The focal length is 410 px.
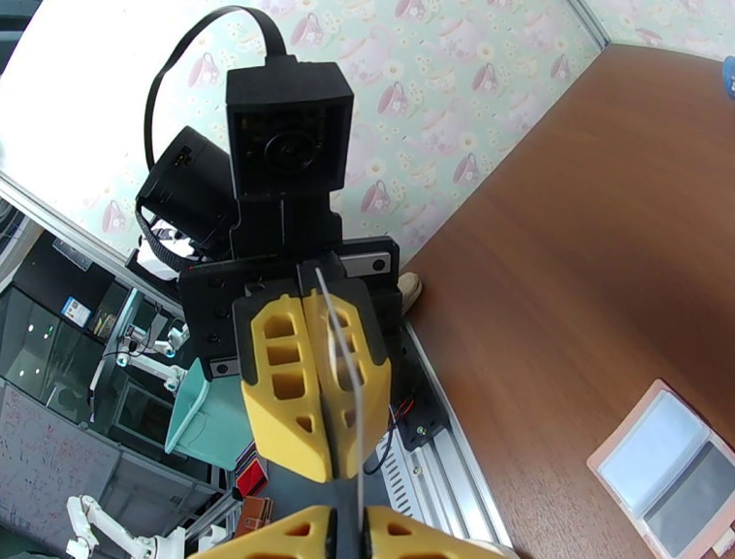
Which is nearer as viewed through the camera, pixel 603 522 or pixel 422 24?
pixel 603 522

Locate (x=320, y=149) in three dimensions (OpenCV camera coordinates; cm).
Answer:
(-1.6, -4.4, 13.4)

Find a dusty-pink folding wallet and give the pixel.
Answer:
(675,472)

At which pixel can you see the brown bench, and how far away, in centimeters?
[582, 227], 46.3 centimeters

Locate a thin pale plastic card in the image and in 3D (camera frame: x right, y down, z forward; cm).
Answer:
[331,310], at (-1.3, 1.1, 14.5)

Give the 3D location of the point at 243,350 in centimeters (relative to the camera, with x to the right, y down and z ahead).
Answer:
(-4.1, 2.3, 13.1)

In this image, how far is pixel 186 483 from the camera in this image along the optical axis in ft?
6.52

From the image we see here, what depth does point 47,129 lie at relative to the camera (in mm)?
532

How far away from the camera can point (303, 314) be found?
0.15m

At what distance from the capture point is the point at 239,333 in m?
0.14

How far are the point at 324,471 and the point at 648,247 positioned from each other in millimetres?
423

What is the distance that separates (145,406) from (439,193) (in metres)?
2.74

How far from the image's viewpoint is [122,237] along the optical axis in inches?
26.29

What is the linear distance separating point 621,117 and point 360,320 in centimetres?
58.8

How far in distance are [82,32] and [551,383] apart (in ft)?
2.94

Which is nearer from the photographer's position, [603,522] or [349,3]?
[603,522]

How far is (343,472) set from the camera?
0.11 meters

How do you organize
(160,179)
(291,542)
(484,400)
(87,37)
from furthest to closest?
(87,37), (484,400), (160,179), (291,542)

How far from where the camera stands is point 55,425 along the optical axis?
5.008 ft

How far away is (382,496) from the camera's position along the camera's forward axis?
465 millimetres
